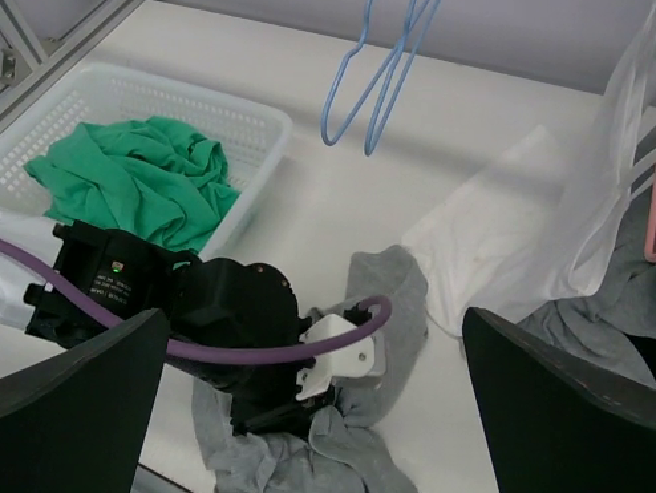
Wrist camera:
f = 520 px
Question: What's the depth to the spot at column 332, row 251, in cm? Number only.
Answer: 64.2

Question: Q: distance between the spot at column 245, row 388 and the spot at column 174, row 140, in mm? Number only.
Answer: 392

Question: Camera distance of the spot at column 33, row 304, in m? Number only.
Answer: 0.296

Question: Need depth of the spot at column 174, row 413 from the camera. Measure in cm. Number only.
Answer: 54.0

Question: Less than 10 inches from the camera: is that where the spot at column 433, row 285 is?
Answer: No

